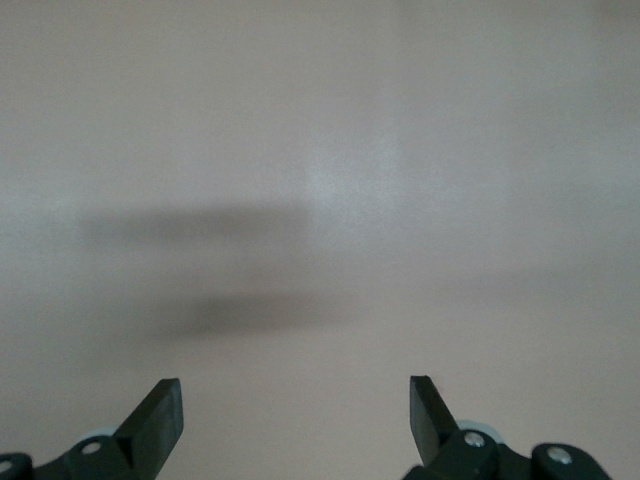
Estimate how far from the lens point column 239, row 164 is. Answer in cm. Approximately 35.2 centimetres.
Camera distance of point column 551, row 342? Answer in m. The depth is 0.389 metres.
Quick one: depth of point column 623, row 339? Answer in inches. That's 15.5 inches.
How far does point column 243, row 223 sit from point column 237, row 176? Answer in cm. About 4.3 centimetres apart.
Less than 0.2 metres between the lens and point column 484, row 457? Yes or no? Yes.
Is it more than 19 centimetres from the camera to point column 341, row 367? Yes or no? Yes.
